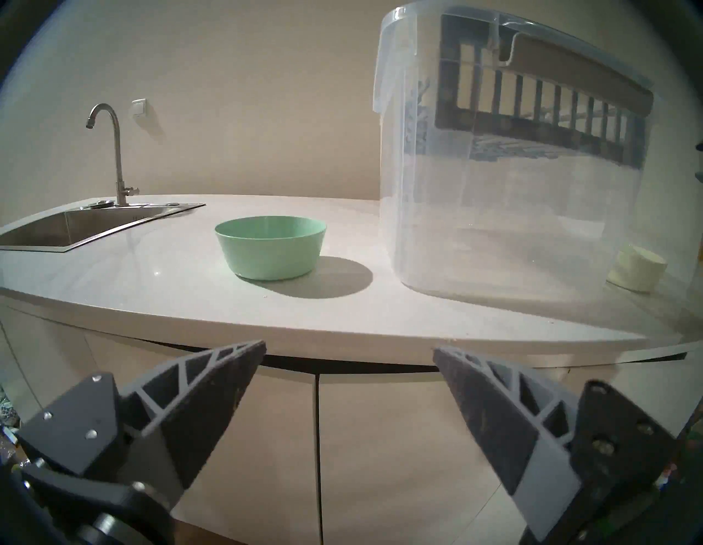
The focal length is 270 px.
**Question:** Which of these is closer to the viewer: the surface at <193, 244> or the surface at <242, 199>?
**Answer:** The surface at <193, 244>

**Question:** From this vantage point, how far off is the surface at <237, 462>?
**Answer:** 222 millimeters

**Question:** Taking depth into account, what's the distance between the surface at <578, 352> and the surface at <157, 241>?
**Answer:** 537 millimeters

